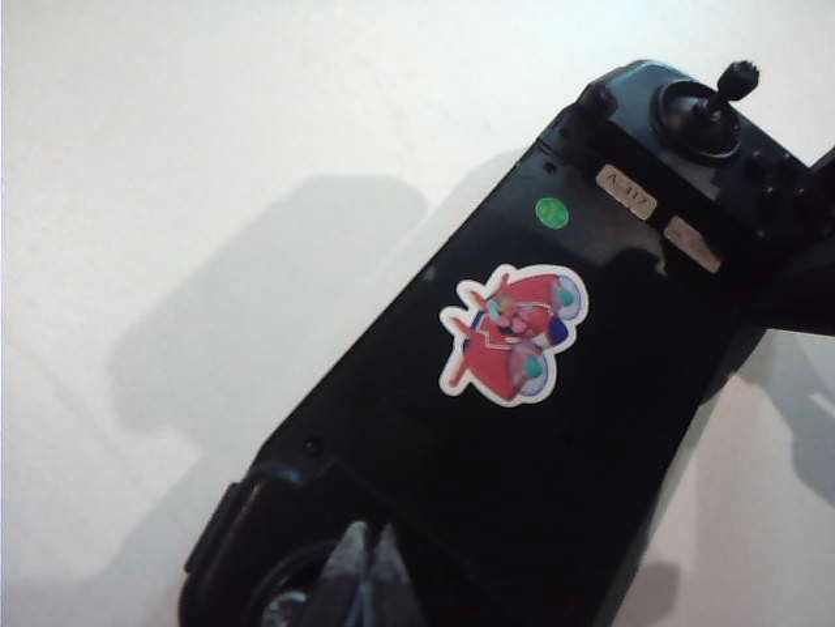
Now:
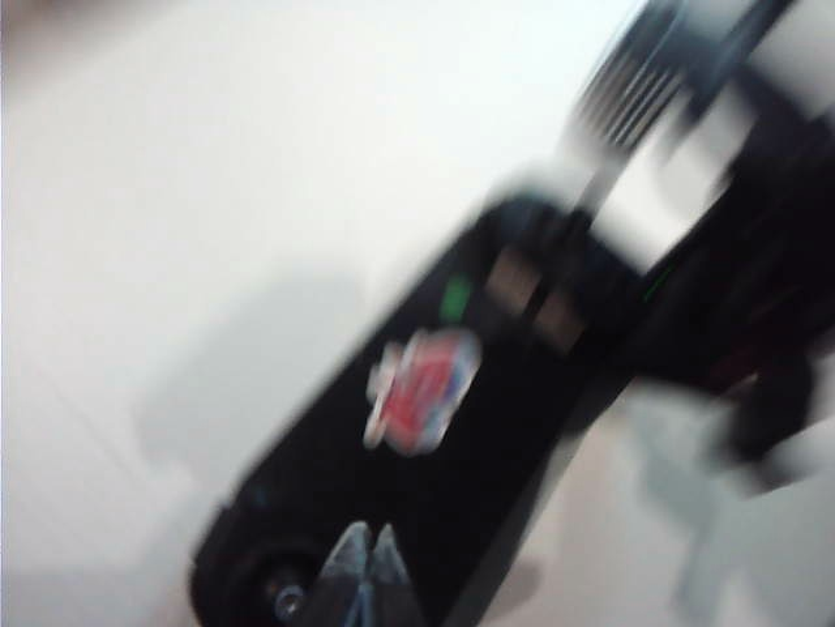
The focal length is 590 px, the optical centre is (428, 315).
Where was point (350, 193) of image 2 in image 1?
[400, 86]
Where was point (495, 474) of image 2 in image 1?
[626, 445]
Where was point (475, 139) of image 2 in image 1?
[554, 22]
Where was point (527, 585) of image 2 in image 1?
[662, 595]
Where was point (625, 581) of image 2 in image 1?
[786, 585]
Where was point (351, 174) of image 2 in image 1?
[400, 62]
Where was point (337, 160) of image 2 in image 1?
[381, 44]
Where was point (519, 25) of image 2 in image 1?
out of view
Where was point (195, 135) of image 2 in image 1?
out of view
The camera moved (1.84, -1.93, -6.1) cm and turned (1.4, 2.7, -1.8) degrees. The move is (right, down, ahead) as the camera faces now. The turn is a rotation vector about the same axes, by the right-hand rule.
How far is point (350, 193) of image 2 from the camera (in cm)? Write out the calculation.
Same point in image 1: (400, 86)
Lens distortion: small
With the camera's turn undone = (400, 86) rotated by (-1.4, -2.7, 1.8) degrees = (379, 101)
Disparity in y = 101 − 193 = -92 px
Pixels from centre = 101 − 315 = -214 px
Depth = (focal length × move down − pixels from centre × move ahead) / disparity = (590 × (-1.93) − (-214) × (-6.1)) / (-92) = (-1138.7 − 1305.4) / (-92) = -2444.1 / (-92) = 26.6 cm
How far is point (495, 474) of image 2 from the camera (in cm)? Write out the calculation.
Same point in image 1: (626, 445)
Lens distortion: small
With the camera's turn undone = (626, 445) rotated by (-1.4, -2.7, 1.8) degrees = (592, 464)
Disparity in x = 592 − 495 = 97 px
Pixels from centre = 592 − 428 = 164 px
Depth = (focal length × move right − pixels from centre × move ahead) / disparity = (590 × 1.84 − 164 × (-6.1)) / 97 = (1085.6 − (-1000.4)) / 97 = 2086 / 97 = 21.5 cm
